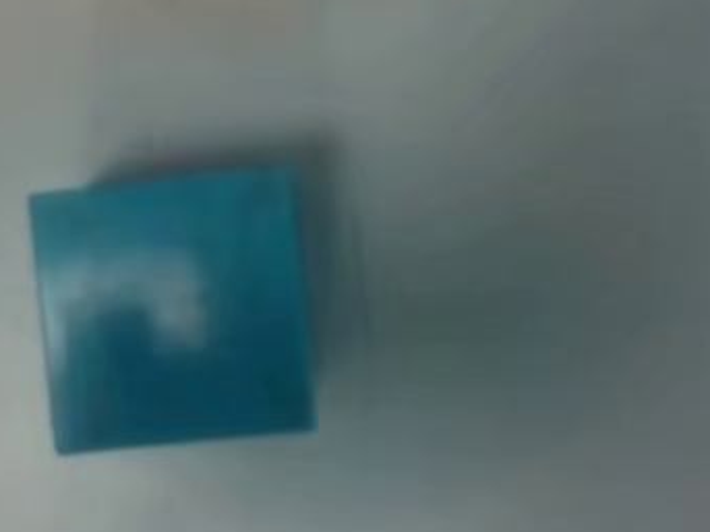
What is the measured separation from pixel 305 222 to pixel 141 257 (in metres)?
0.046

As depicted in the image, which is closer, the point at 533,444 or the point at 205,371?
the point at 205,371

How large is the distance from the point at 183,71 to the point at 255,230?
49 mm

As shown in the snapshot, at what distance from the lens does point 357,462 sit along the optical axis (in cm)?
23.0

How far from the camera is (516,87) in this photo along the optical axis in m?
0.229

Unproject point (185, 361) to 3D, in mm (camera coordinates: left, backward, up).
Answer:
(26, -191, -15)

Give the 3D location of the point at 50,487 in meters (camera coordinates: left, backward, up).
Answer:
(0.055, -0.228, -0.040)

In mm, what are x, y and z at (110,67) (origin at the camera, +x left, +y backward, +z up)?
(44, -226, 36)

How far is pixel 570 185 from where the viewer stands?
23.0 cm

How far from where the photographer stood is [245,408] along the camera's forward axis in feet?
0.629

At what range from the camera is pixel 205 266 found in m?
0.191

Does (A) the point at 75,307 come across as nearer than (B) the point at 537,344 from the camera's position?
Yes

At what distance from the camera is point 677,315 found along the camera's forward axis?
23.1 centimetres

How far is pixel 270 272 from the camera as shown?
191 mm

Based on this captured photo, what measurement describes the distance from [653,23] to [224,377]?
10.2 centimetres

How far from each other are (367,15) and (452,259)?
0.153ft

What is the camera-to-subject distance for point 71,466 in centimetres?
22.8

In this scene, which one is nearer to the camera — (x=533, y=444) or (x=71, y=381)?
(x=71, y=381)

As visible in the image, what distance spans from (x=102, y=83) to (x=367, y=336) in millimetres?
66

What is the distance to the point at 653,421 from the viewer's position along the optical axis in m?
0.232

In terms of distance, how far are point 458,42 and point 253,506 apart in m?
0.092
